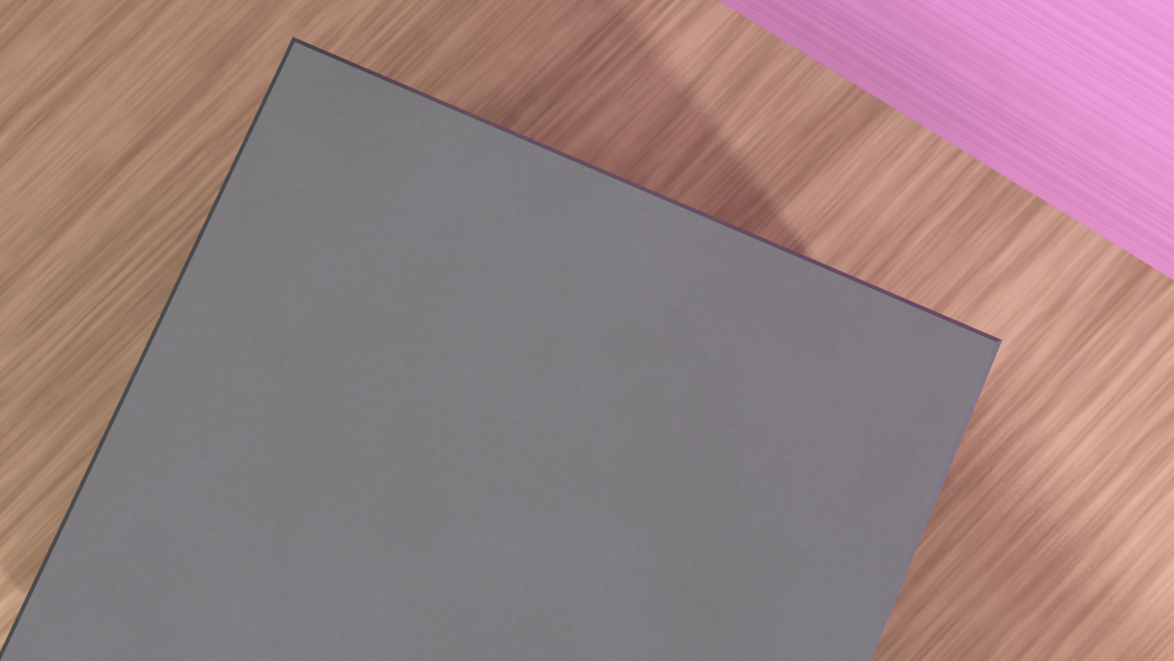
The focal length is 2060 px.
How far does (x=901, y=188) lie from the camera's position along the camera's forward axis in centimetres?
37.9

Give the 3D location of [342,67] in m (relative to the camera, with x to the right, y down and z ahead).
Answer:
(-0.036, -0.039, 0.305)

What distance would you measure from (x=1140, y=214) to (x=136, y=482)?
6.93 inches

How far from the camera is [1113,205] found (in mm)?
359

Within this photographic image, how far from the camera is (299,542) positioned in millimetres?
294

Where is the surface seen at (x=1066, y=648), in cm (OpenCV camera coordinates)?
(8.5, 5.6, 36.6)

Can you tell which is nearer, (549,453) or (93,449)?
(549,453)

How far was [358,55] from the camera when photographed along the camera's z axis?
0.38 metres

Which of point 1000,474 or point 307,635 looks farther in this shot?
point 1000,474

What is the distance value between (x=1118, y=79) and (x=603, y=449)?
3.76 inches

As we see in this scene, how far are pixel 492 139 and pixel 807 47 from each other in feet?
0.31

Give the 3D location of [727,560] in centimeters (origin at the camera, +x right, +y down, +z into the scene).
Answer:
(2.0, 3.3, 29.4)

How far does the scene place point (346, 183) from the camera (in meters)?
0.30

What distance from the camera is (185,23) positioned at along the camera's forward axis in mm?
384

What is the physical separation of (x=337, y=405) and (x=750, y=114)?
11.8 cm

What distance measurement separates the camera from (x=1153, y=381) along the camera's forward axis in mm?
373

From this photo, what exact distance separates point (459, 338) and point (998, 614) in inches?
4.89

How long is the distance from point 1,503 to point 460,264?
0.387 feet

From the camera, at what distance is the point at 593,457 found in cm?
29.6

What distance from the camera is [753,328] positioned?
0.30 metres
